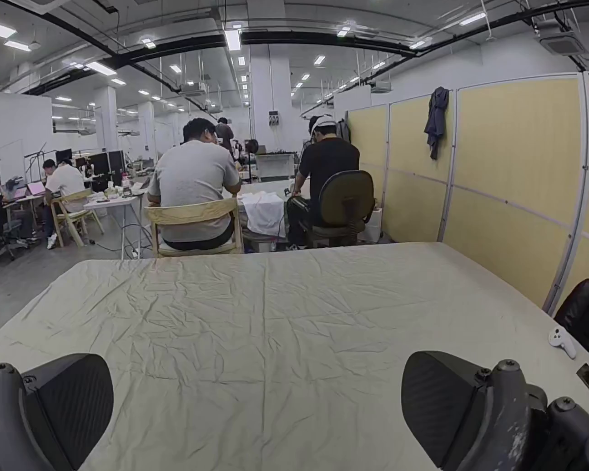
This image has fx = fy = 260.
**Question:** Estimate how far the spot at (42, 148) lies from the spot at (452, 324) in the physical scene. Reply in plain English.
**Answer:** A string stretched from the spot at (452, 324) to the spot at (42, 148) would measure 724.2 centimetres.

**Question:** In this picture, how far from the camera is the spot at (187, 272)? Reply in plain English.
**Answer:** From the viewpoint of this photo, the spot at (187, 272) is 101.5 centimetres away.

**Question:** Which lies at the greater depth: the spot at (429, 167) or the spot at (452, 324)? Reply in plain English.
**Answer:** Measured from the camera, the farther of the spot at (429, 167) and the spot at (452, 324) is the spot at (429, 167).

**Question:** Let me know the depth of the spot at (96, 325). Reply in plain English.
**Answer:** The spot at (96, 325) has a depth from the camera of 63.3 centimetres.

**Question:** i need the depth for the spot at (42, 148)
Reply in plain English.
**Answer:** By my estimate, the spot at (42, 148) is 371.1 centimetres from the camera.

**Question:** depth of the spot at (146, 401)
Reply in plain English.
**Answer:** The scene depth at the spot at (146, 401) is 43.2 centimetres.

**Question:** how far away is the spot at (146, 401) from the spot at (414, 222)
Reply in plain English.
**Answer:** The spot at (414, 222) and the spot at (146, 401) sit about 217.7 centimetres from each other.

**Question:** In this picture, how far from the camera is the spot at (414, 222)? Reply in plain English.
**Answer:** Measured from the camera, the spot at (414, 222) is 207.2 centimetres away.

